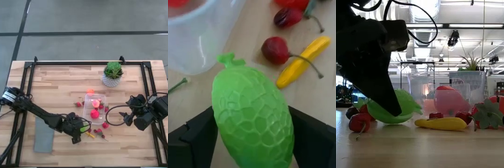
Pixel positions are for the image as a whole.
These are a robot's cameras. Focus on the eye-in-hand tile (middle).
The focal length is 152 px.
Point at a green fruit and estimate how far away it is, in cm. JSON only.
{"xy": [252, 117], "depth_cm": 7.0}
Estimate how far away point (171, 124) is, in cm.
11.6
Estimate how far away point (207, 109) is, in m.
0.10
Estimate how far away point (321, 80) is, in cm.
13.6
